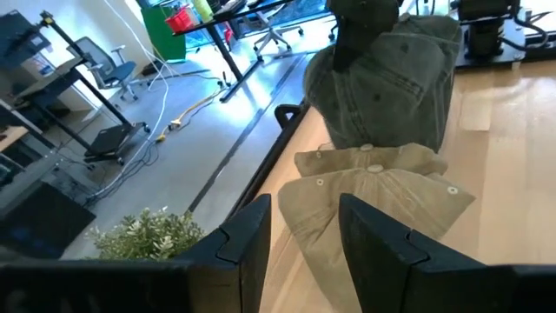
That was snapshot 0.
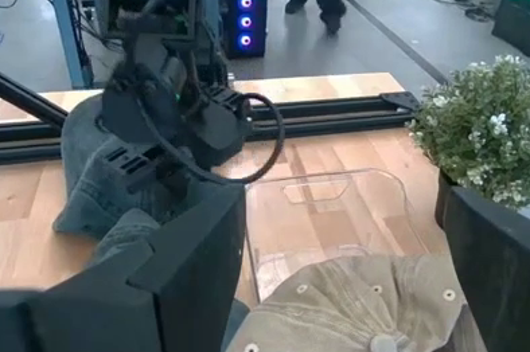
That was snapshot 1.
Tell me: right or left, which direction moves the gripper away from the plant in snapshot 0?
right
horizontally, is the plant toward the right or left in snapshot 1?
right
